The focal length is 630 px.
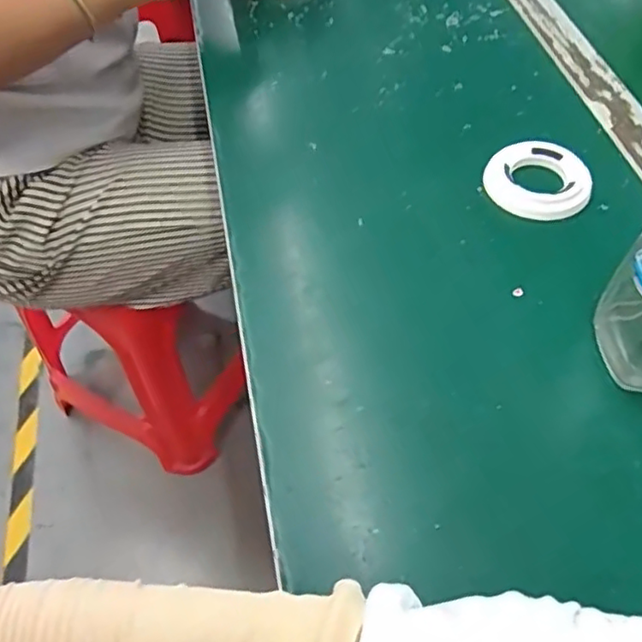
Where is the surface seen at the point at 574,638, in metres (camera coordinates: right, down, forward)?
(0.092, 0.115, 0.227)

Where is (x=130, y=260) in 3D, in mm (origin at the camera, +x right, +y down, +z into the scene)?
(-216, -68, 710)

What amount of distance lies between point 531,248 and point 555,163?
8.1 centimetres

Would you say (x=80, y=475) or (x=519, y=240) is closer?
(x=519, y=240)

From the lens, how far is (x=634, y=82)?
128.0cm

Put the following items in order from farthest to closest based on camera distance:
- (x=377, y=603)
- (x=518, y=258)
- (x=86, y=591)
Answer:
(x=518, y=258), (x=86, y=591), (x=377, y=603)

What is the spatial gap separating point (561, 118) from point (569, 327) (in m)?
0.210

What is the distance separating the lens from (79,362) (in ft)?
4.375

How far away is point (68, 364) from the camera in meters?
1.333

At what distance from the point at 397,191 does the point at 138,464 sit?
0.910m

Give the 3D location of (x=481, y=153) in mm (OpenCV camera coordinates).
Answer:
(122, -128, 478)

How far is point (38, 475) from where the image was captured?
3.792 ft

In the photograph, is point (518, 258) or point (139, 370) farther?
point (139, 370)

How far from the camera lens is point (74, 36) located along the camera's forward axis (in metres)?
0.529

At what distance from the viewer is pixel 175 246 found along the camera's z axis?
2.304ft

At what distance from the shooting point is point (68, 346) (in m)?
1.315

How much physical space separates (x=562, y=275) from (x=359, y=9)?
364mm

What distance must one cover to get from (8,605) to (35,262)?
48.0cm

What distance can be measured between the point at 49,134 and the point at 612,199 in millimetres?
550

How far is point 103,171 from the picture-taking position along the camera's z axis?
685 millimetres

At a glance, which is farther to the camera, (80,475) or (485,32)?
(80,475)

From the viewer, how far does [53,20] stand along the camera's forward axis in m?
0.496

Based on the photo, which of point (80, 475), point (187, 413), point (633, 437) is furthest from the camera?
point (80, 475)
